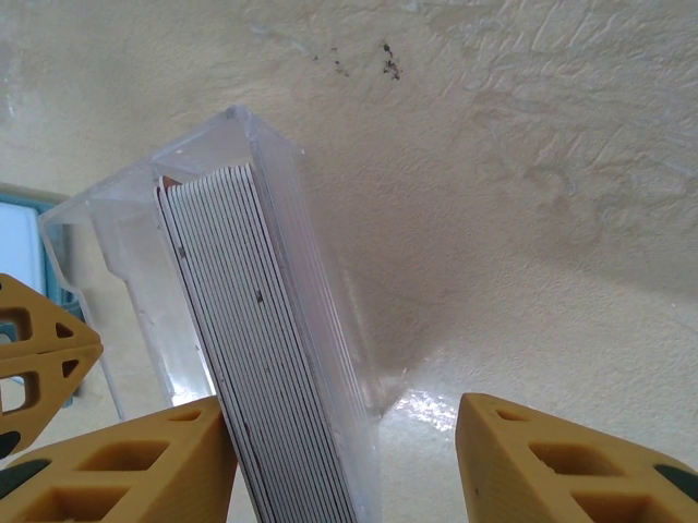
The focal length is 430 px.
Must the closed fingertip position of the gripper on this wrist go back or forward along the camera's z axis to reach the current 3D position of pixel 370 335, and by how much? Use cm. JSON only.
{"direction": "forward", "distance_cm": 6.0}

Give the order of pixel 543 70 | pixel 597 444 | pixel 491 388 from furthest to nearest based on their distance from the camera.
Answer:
pixel 491 388 → pixel 543 70 → pixel 597 444

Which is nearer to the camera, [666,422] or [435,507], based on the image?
[666,422]

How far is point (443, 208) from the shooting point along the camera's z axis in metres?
0.136

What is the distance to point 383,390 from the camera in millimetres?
157

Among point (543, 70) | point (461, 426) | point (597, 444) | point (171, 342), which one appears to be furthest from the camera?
point (171, 342)

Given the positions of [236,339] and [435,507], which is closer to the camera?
[236,339]

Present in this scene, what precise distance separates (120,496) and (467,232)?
0.111 m

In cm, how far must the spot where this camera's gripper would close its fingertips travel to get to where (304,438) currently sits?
1.9

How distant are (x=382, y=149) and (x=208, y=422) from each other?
9.7 cm

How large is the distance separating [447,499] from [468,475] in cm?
8.3

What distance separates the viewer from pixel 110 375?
0.688ft

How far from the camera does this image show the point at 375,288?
0.150 m

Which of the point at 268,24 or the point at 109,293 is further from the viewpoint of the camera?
the point at 109,293

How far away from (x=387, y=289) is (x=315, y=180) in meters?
0.045

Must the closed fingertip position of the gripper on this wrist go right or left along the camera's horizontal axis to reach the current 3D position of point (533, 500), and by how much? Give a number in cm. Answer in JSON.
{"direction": "right", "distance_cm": 2.5}

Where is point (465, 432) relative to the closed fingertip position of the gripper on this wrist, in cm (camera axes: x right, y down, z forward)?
(2.4, 0.2, -0.6)

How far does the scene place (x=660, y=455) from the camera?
0.066 meters

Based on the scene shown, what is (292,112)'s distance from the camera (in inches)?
5.85

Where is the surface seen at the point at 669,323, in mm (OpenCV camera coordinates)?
(91, 18, 120)

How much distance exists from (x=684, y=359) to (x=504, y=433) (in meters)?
0.083

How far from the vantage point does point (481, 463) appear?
79mm

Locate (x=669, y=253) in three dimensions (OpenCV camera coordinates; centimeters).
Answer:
(8.8, -0.2, 11.6)

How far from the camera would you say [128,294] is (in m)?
0.195

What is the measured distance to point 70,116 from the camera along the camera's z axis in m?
0.187

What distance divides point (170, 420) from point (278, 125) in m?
0.106

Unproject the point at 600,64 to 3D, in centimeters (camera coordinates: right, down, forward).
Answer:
(6.8, -5.2, 11.4)
